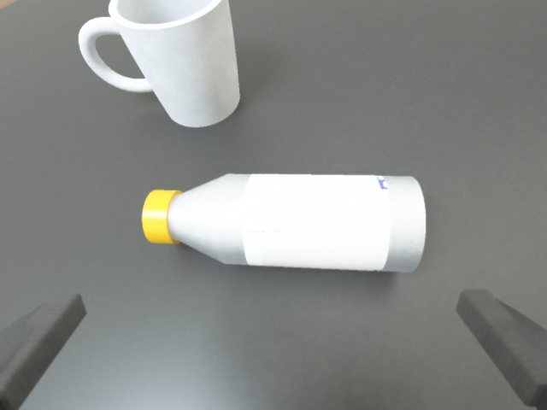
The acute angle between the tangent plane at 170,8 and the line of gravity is 3 deg.
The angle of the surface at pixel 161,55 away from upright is 3 deg.
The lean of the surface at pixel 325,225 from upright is 58 deg.
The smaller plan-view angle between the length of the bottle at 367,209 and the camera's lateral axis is 4 deg.
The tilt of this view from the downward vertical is 31 deg.
